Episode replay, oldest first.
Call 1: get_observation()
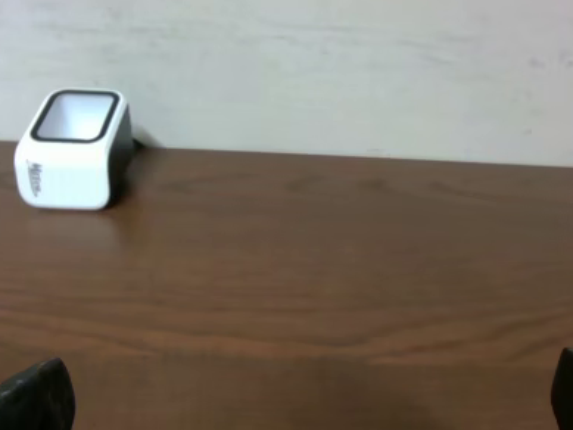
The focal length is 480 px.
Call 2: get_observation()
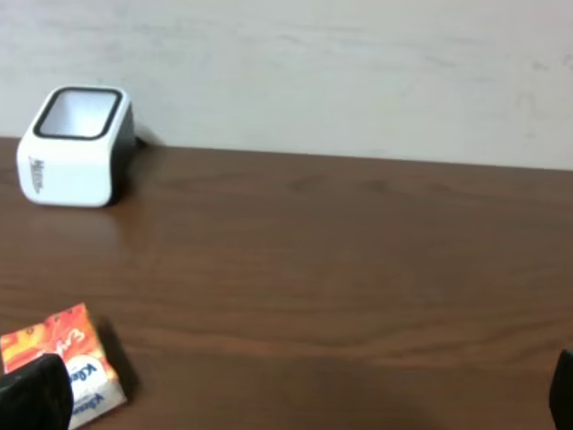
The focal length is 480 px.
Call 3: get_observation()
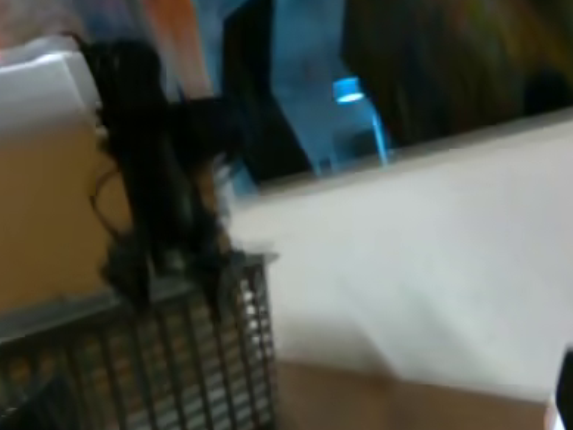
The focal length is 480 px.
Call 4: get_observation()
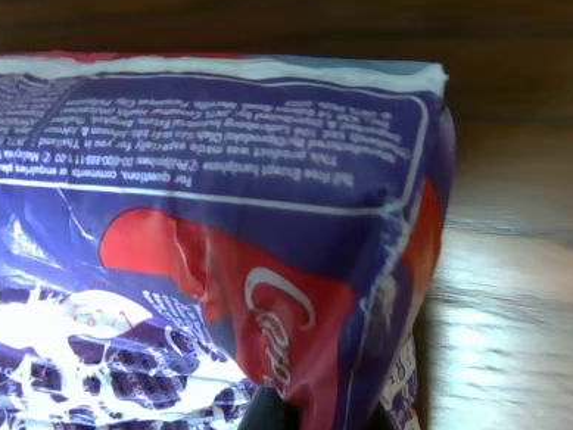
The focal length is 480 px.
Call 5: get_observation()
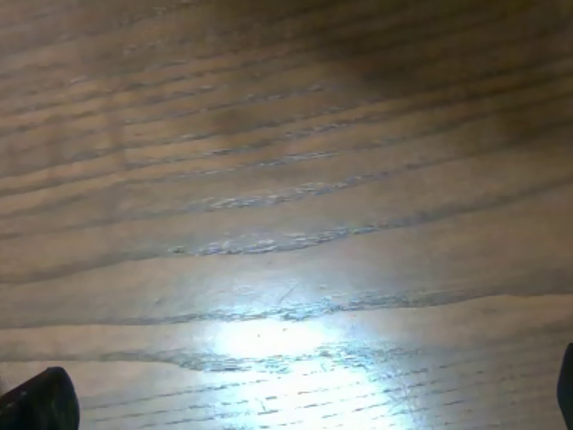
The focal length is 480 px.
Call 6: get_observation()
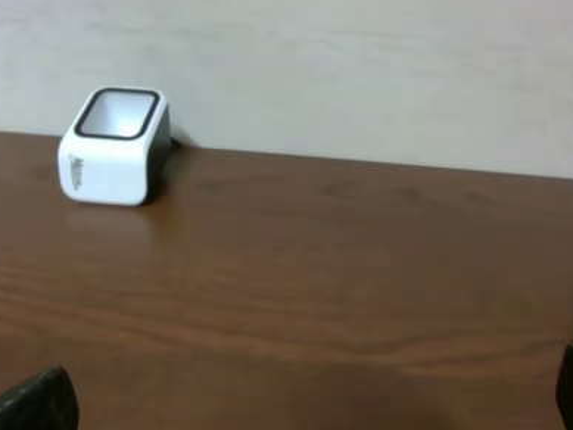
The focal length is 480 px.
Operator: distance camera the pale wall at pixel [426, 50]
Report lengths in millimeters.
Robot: about 522 millimeters
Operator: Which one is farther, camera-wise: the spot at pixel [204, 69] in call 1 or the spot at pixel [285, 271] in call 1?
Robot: the spot at pixel [204, 69] in call 1
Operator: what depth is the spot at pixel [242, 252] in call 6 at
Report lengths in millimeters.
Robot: about 425 millimeters
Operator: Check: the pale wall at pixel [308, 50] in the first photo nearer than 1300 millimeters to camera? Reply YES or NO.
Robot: YES
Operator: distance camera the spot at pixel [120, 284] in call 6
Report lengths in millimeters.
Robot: about 380 millimeters
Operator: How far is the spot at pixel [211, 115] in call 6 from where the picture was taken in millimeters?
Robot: about 590 millimeters
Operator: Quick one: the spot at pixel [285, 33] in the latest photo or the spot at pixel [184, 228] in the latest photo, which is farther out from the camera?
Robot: the spot at pixel [285, 33] in the latest photo
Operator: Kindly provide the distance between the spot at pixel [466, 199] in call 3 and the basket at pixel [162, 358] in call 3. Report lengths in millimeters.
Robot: about 469 millimeters
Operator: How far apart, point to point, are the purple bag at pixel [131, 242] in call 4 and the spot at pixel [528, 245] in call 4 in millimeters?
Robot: about 80 millimeters
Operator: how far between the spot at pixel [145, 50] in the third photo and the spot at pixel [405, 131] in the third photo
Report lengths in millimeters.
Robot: about 644 millimeters
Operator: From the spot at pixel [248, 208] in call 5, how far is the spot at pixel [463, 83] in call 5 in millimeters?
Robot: about 80 millimeters
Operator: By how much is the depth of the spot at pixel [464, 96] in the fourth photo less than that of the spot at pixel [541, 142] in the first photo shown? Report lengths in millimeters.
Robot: 499 millimeters
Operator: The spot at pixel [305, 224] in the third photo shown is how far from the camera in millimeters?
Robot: about 967 millimeters
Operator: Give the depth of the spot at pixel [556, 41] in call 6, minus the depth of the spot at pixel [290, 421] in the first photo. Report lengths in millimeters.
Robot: 228 millimeters
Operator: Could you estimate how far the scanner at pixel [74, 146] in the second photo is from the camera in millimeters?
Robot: about 451 millimeters
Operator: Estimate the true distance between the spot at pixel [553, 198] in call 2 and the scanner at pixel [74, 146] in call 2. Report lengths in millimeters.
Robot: about 510 millimeters
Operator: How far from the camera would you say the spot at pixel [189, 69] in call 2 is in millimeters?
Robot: about 565 millimeters
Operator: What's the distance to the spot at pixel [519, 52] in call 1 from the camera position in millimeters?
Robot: about 538 millimeters
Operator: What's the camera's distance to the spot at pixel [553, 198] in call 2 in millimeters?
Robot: about 534 millimeters
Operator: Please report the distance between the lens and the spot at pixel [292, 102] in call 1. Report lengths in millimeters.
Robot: about 579 millimeters
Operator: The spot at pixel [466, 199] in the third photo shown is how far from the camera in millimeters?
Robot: about 685 millimeters
